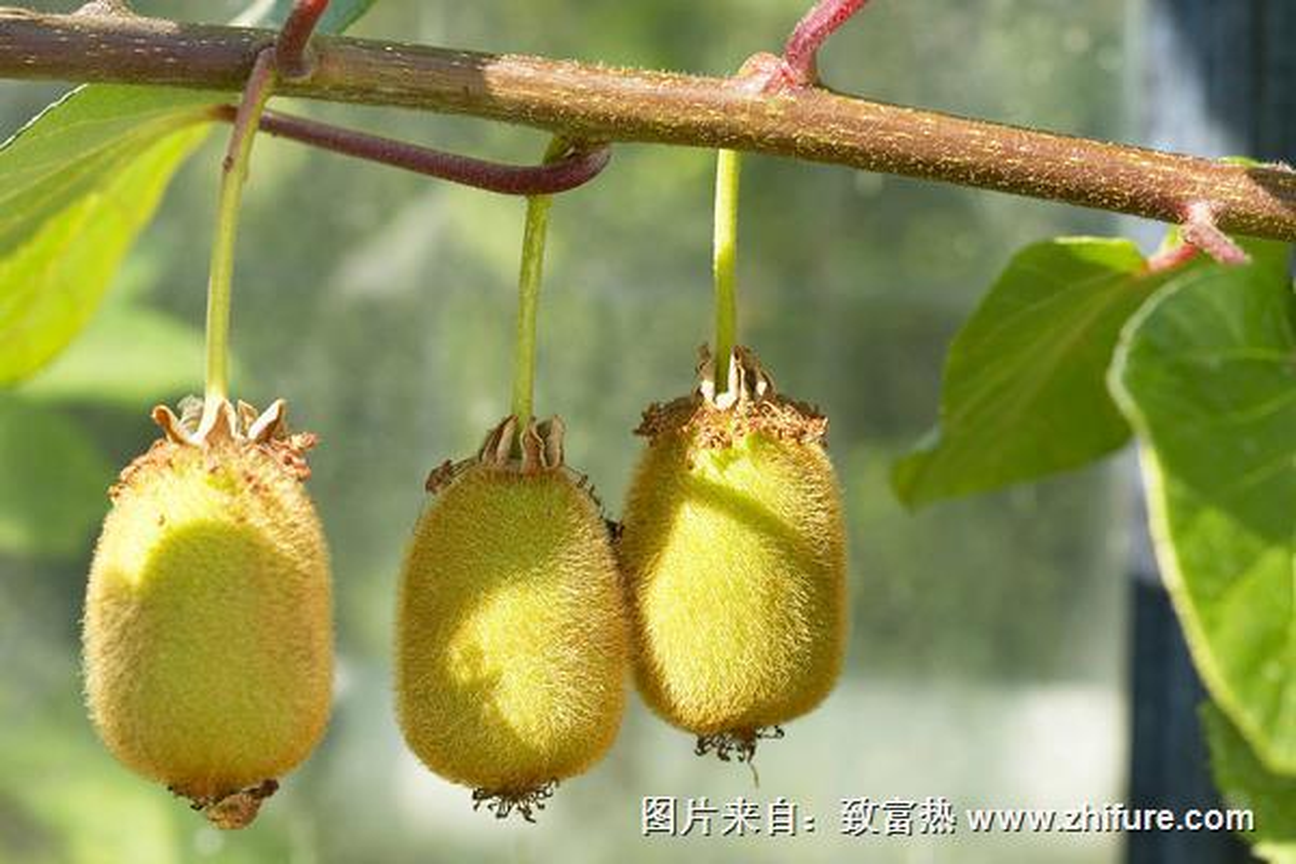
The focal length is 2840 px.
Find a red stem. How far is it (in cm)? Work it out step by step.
Pixel: (437, 163)
Endpoints: (212, 115), (588, 180)
Size in pixels = √((588 − 212)² + (180 − 115)²) = 382 px
True size ≈ 5.8 cm
Distance from the camera = focal length × true size / size in pixels = 2840 × 5.8 / 382 = 43.1 cm
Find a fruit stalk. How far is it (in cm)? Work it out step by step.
Pixel: (532, 292)
Endpoints: (519, 426), (554, 139)
Size in pixels = √((554 − 519)² + (426 − 139)²) = 289 px
True size ≈ 4.4 cm
Distance from the camera = focal length × true size / size in pixels = 2840 × 4.4 / 289 = 43.2 cm
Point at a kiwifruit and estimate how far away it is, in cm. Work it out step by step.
Pixel: (210, 612)
Endpoints: (206, 811), (223, 400)
Size in pixels = √((223 − 206)² + (811 − 400)²) = 411 px
True size ≈ 5.7 cm
Distance from the camera = focal length × true size / size in pixels = 2840 × 5.7 / 411 = 39.4 cm
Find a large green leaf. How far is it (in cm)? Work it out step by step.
Pixel: (1031, 372)
Endpoints: (921, 504), (1124, 240)
Size in pixels = √((1124 − 921)² + (504 − 240)²) = 333 px
True size ≈ 6.3 cm
Distance from the camera = focal length × true size / size in pixels = 2840 × 6.3 / 333 = 53.7 cm
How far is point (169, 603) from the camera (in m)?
0.389
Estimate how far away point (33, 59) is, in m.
0.397
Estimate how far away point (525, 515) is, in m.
0.421
